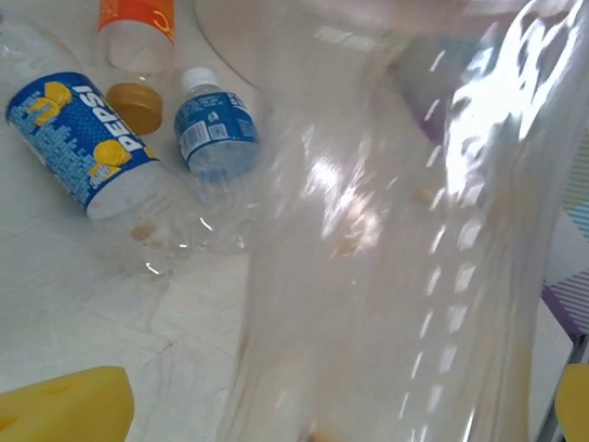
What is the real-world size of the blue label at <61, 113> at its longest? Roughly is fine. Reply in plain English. The actual length of the blue label at <61, 113> is close to 76 mm.
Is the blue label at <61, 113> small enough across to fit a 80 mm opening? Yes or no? Yes.
